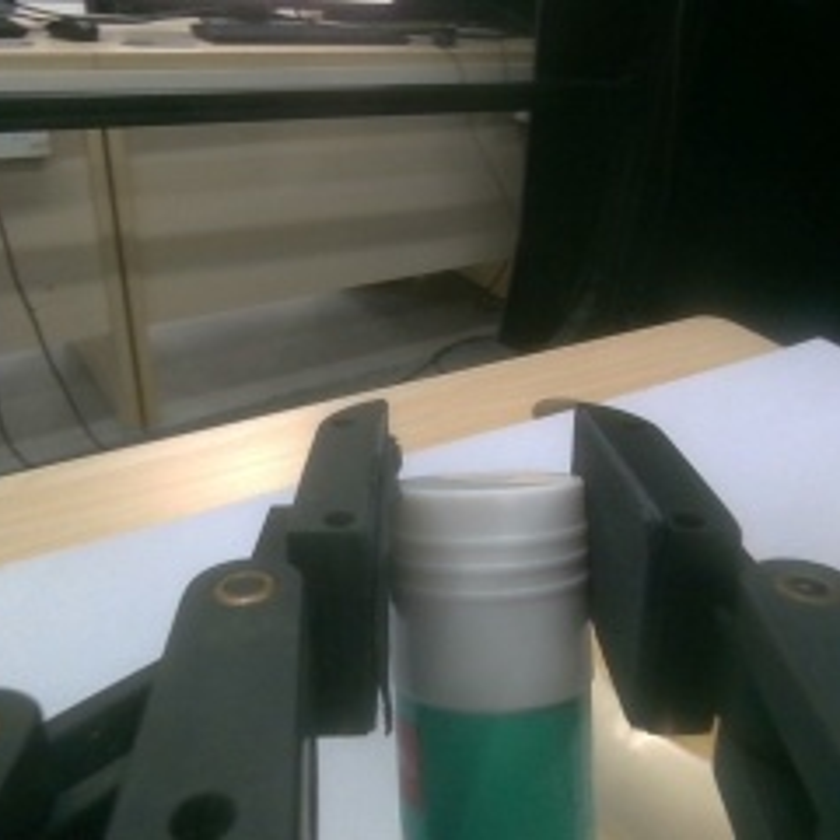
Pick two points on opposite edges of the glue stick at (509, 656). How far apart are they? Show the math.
Actual size ~ 2.2 cm
Endpoints: (404, 656), (589, 656)
Size in the image = 589 - 404 = 185 px
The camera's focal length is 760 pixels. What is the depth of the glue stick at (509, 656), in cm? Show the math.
Depth = focal length * actual size / size in the image = 760 * 2.2 / 185 = 9.0 cm
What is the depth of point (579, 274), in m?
1.621
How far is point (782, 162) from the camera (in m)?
1.141
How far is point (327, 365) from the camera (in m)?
1.879
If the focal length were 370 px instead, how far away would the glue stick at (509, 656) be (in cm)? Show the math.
Depth = focal length * actual size / size in the image = 370 * 2.2 / 185 = 4.4 cm
